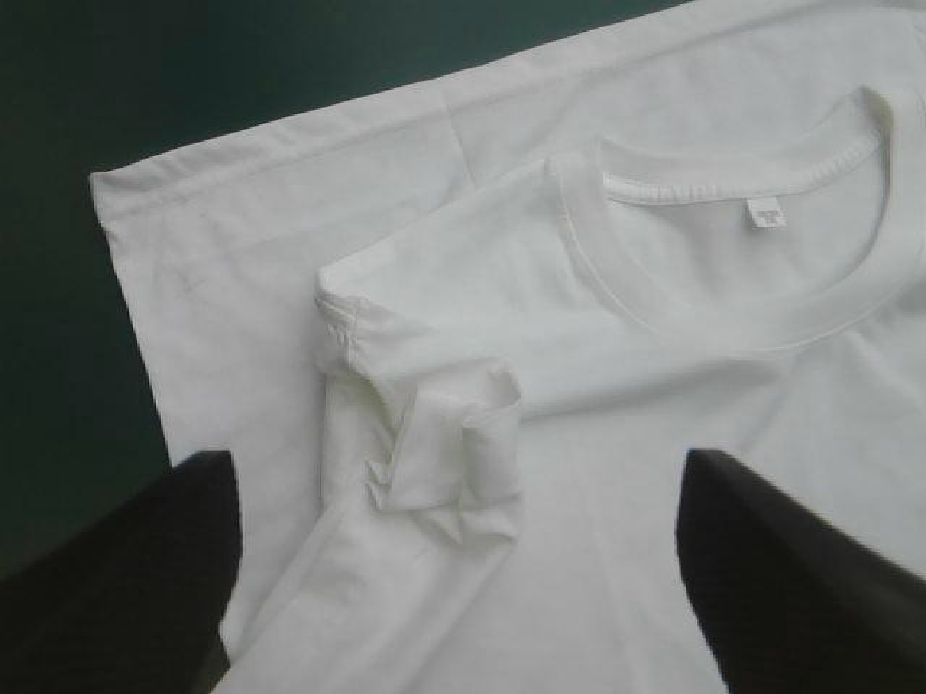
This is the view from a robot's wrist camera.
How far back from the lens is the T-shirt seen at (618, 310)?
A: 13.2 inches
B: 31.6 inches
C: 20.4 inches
A
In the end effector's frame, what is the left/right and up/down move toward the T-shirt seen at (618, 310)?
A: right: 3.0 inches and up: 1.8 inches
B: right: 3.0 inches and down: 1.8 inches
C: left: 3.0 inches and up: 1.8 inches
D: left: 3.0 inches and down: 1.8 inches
B
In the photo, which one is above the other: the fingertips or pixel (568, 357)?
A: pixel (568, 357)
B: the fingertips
A
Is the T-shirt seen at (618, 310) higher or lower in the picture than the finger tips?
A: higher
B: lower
A
